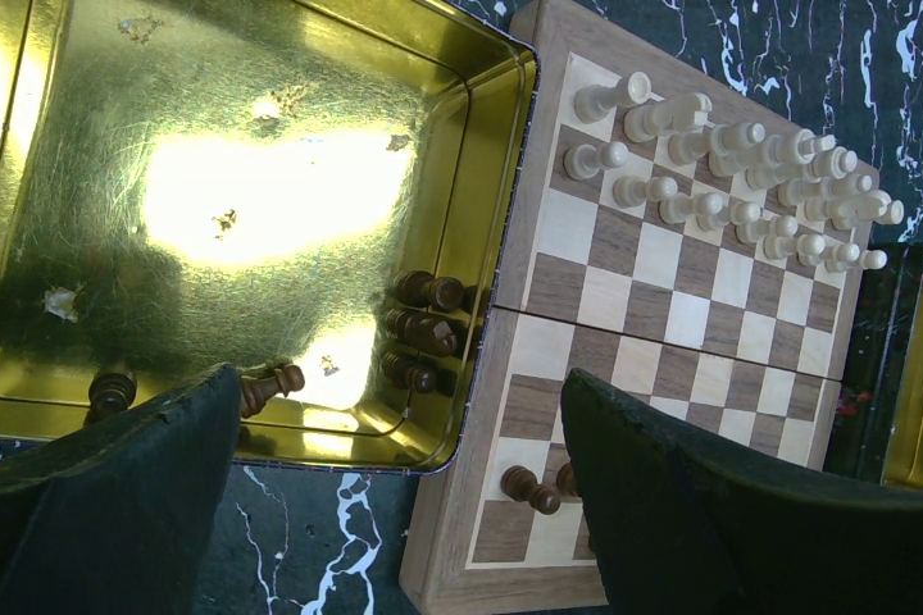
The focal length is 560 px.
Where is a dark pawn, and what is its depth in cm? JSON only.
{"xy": [521, 487], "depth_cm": 25.2}
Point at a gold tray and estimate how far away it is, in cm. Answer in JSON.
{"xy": [227, 156], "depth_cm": 21.2}
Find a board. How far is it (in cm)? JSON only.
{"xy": [642, 300], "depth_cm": 28.2}
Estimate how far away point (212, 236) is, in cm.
21.2
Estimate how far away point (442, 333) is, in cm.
21.8
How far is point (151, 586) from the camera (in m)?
0.10
